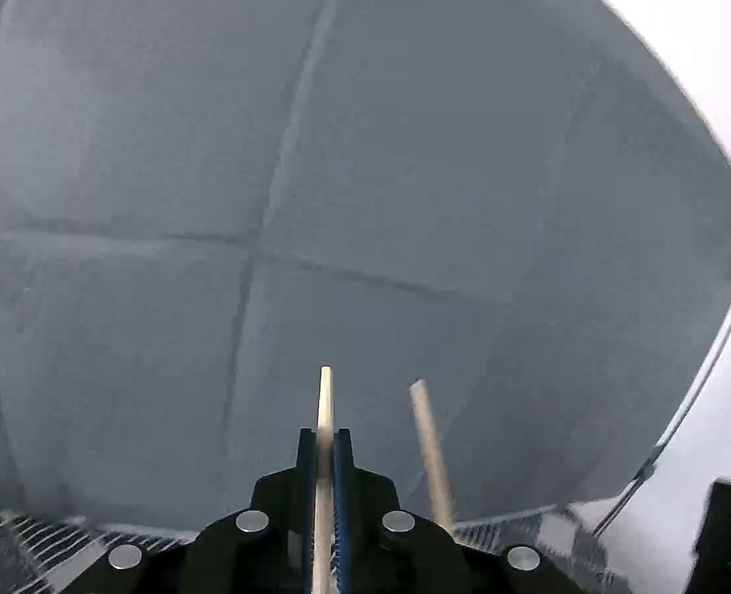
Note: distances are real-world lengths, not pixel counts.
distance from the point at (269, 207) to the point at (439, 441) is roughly 27.1 centimeters
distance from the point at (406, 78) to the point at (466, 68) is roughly 4.6 centimeters
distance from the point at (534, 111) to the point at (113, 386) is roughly 37.3 centimeters
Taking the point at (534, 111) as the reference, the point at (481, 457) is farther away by 14.8 centimeters.
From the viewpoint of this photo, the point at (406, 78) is 23.2 centimeters away.
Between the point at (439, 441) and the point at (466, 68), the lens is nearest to the point at (466, 68).
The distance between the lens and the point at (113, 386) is 24.9 centimeters.
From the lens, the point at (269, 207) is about 23.7 centimeters away.
